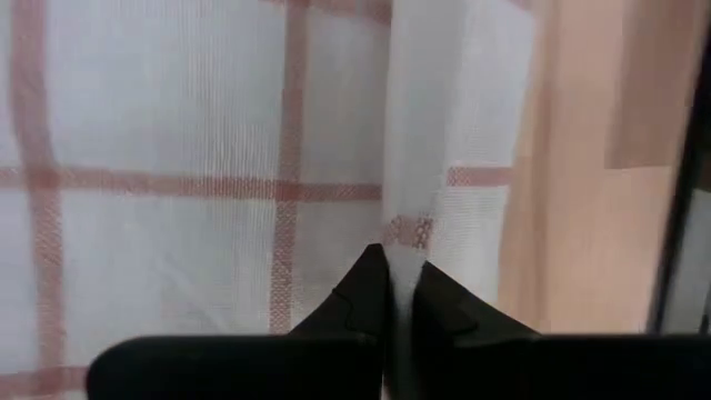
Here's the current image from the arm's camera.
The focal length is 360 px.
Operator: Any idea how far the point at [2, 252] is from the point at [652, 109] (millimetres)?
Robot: Just about 242 mm.
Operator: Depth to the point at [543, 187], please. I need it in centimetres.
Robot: I'd estimate 14.9 cm.
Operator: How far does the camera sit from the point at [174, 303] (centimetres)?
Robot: That's 11.3 cm.
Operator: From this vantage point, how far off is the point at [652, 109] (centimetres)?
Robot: Maybe 15.8 cm.
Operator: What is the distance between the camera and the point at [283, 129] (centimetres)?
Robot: It's 11.4 cm away.
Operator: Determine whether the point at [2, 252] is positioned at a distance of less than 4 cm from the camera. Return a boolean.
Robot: False
